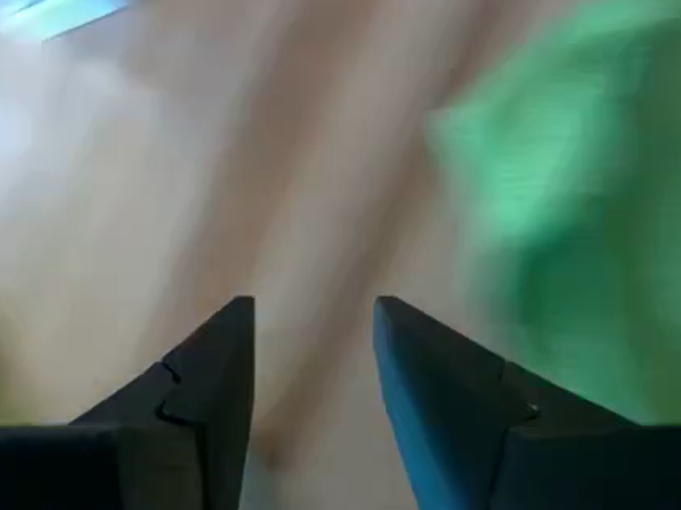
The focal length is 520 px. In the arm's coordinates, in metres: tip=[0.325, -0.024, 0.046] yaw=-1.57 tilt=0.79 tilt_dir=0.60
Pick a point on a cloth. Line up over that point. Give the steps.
Cloth: at (610, 142)
Where the gripper would land: (404, 339)
Offset right in the picture ≈ 0.062 m
Offset up in the picture ≈ 0.050 m
Picture right, in the arm's axes = (cos(yaw), sin(yaw)) = (cos(-1.57), sin(-1.57)) = (0.001, -1.000)
Picture up, in the arm's axes = (-sin(yaw), cos(yaw)) = (1.000, 0.001)
Move = offset right × picture right + offset up × picture up = 0.062 × (0.001, -1.000) + 0.050 × (1.000, 0.001) = (0.050, -0.062) m
Target = tip + move = (0.325, -0.024) + (0.050, -0.062) = (0.375, -0.086) m
Length of the move = √(0.050² + (-0.062)²) = 0.080 m
Already lined up (within 0.02 m)? 0.080 ≥ 0.02, so no
